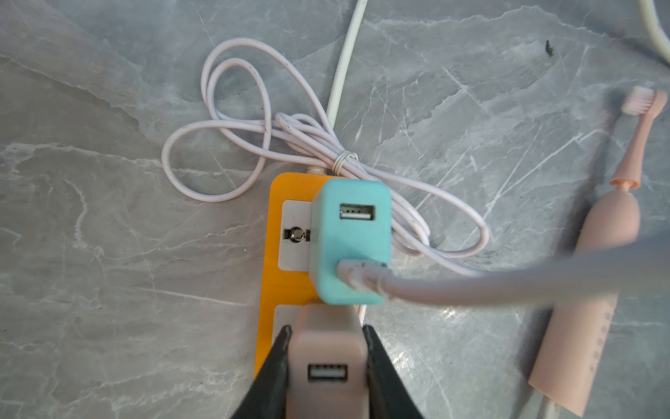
distance the teal adapter at column 351, row 236 to the pink USB adapter at column 328, row 362 (cm) = 4
far object the pink toothbrush at column 578, row 342 vs the teal adapter at column 351, row 236 = pink toothbrush
d(pixel column 217, row 32, the pink toothbrush at column 578, row 342) (cm) = 30
camera range to the orange power strip at column 268, row 254 (cm) = 12
range to the pink USB adapter at column 328, row 362 (cm) = 7
distance from camera to pixel column 600, row 215 (cm) = 15
pixel column 416, row 262 camera range (cm) = 16
pixel column 381, row 16 depth value (cm) = 18
